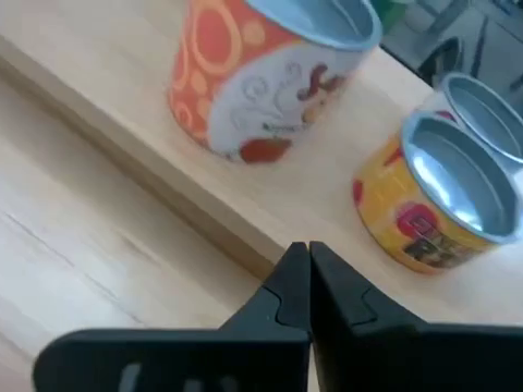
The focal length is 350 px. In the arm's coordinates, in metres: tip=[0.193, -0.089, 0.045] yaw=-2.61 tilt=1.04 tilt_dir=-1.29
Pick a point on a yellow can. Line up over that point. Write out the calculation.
Yellow can: pixel (440, 207)
Where the gripper would land: (235, 316)
Gap right in the image ≈ 0.050 m
Gap up in the image ≈ 0.023 m
Image right, in the arm's axes = (cos(yaw), sin(yaw)) = (cos(-2.61), sin(-2.61)) = (-0.862, -0.507)
Image up, in the arm's axes = (-sin(yaw), cos(yaw)) = (0.507, -0.862)
Move = gap right × image right + gap up × image up = 0.050 × (-0.862, -0.507) + 0.023 × (0.507, -0.862) = (-0.031, -0.045) m
Goal = tip + move = (0.193, -0.089) + (-0.031, -0.045) = (0.162, -0.134) m
Length of the move = √((-0.031)² + (-0.045)²) = 0.055 m
Lined up before moving (within 0.02 m)? 0.055 ≥ 0.02, so no
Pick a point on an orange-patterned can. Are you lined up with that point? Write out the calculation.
Orange-patterned can: pixel (256, 65)
Where the gripper would land: (235, 316)
Gap right in the image ≈ -0.029 m, ignoring height (the point only appears right of the landing spot because of the viewpoint)
Gap up in the image ≈ 0.044 m
Image right, in the arm's axes = (cos(yaw), sin(yaw)) = (cos(-2.61), sin(-2.61)) = (-0.862, -0.507)
Image up, in the arm's axes = (-sin(yaw), cos(yaw)) = (0.507, -0.862)
Move = gap right × image right + gap up × image up = -0.029 × (-0.862, -0.507) + 0.044 × (0.507, -0.862) = (0.047, -0.023) m
Goal = tip + move = (0.193, -0.089) + (0.047, -0.023) = (0.240, -0.112) m
Length of the move = √(0.047² + (-0.023)²) = 0.052 m
Lined up (within 0.02 m)? 0.052 ≥ 0.02, so no
